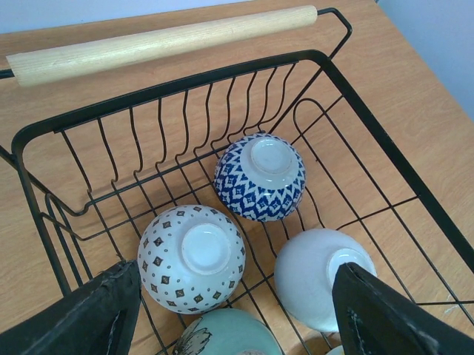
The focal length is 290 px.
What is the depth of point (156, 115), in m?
0.41
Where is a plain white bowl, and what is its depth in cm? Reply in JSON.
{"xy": [325, 276], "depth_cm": 29.3}
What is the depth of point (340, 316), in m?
0.09
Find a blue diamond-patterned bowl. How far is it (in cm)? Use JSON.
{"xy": [260, 177], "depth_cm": 32.1}
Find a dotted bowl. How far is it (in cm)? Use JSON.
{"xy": [192, 256], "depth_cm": 26.8}
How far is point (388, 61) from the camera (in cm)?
62.3
